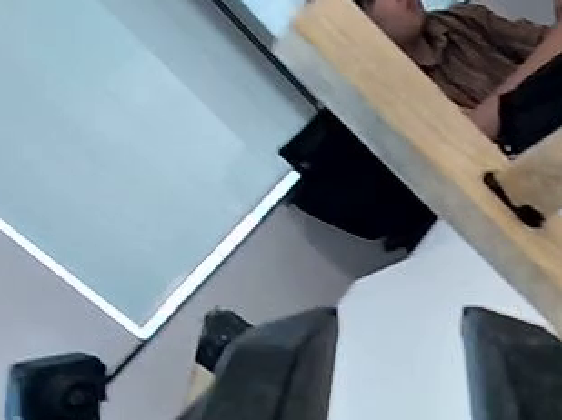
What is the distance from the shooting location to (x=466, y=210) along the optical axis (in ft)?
0.666

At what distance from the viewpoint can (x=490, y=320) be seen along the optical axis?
79mm

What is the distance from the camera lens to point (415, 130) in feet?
0.681

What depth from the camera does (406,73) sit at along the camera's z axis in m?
0.219

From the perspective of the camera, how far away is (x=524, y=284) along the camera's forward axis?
200mm

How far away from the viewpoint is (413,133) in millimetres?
207

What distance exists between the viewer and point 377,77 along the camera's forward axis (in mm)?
214

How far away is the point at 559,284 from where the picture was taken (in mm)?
191
